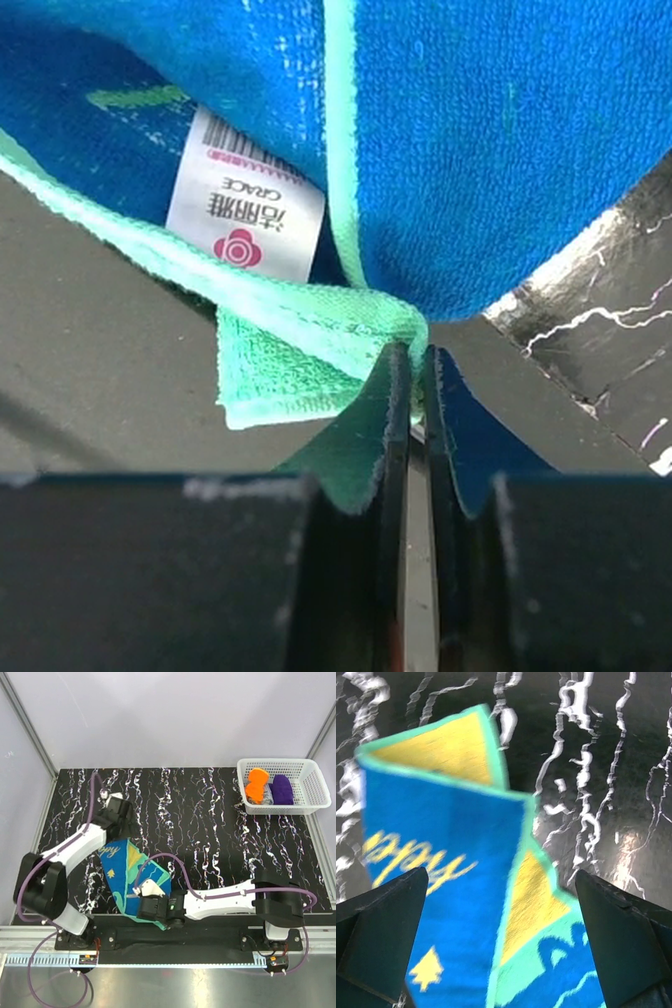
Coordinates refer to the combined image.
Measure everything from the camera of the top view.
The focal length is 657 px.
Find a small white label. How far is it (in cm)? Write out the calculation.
Pixel: (243, 196)
Opposite edges: (179, 167), (318, 237)
Apparent size = sqrt((318 - 179)**2 + (237 - 167)**2) = 156 px
Physical size ~ 3.0 cm
Depth = focal length * physical size / apparent size = 657 * 3.0 / 156 = 12.6 cm
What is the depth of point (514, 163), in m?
0.13
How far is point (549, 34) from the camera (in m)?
0.13
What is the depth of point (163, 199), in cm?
13.1
